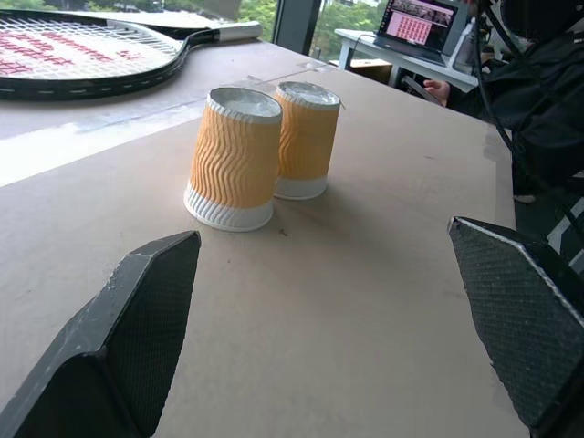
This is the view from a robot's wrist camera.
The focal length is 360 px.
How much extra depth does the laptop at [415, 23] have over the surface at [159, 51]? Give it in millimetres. The depth of the laptop at [415, 23] minus the depth of the surface at [159, 51] comes out to 1050mm.
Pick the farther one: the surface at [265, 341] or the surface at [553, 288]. Of the surface at [265, 341] and the surface at [553, 288], the more distant from the viewpoint is the surface at [265, 341].
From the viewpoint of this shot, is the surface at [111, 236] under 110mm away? No.
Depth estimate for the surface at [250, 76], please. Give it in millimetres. Along the camera's viewing axis, the surface at [250, 76] is 556mm out.
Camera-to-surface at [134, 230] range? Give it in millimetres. The camera depth at the surface at [134, 230] is 236mm.
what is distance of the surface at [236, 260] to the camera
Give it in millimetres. Seen from the camera, the surface at [236, 260] lies at a depth of 237mm.
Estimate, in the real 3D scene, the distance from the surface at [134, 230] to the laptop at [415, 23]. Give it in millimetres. distance from the surface at [134, 230] to the laptop at [415, 23] is roughly 1716mm
